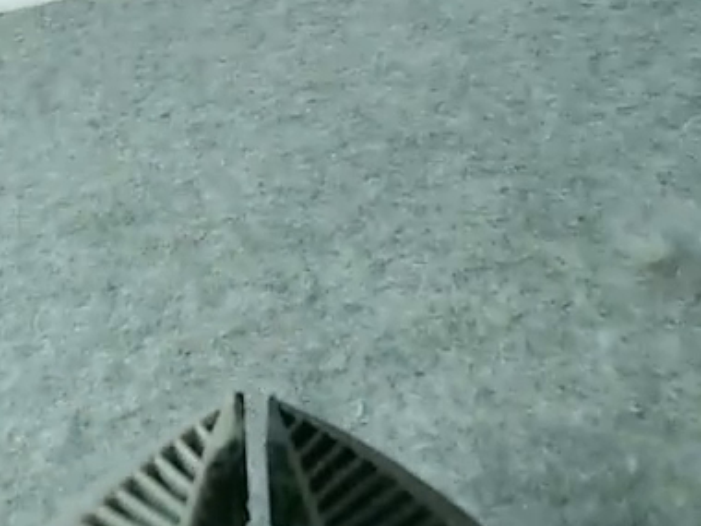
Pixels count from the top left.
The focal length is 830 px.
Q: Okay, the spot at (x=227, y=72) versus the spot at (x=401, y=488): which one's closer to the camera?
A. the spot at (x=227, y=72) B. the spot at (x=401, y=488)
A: B
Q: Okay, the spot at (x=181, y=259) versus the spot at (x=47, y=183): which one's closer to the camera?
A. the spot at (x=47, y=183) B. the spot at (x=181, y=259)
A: B
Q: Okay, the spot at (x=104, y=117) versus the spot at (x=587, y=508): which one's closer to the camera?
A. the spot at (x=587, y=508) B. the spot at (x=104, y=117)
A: A
